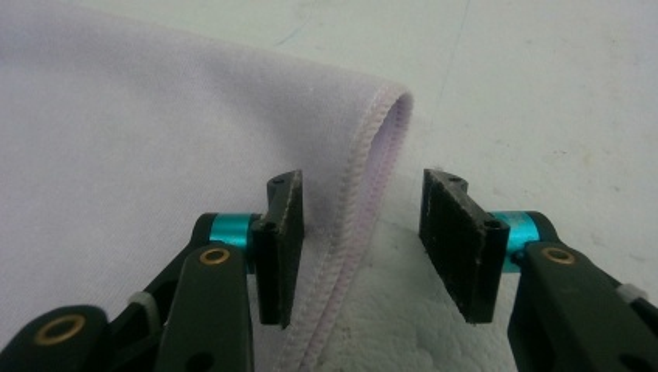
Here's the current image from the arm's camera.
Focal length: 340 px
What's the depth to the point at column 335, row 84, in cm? 9.6 cm
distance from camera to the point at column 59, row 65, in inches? 6.1 in
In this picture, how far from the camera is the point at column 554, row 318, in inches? 2.2 in
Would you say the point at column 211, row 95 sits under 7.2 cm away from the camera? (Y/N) N
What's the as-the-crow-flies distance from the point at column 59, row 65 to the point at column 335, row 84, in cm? 14.2 cm
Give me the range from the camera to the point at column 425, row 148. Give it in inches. 4.9 in
